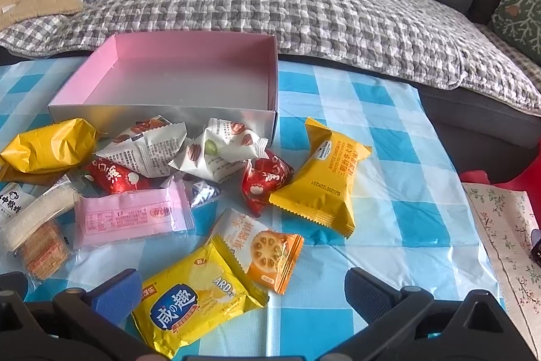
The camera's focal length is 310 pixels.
Question: The yellow cake packet at pixel (48,150) stays where it is. Does the pink packet at pixel (132,214) need to be moved left or right to reach it?
Answer: Left

Question: Please say whether the pink-lined box at pixel (193,77) appears left or right of the yellow cake packet at pixel (48,150) in the photo.
Answer: Right

Question: The pink-lined box at pixel (193,77) is the goal; which way does the pink packet at pixel (132,214) move relative to the camera: farther or closer?
Answer: Farther

Question: Is the pink packet at pixel (132,214) thinner than 80 millimetres across?
Answer: Yes

Question: Starting from the pink packet at pixel (132,214), which way in the image do you go to reach the pink-lined box at pixel (193,77): up or down?
Answer: Up

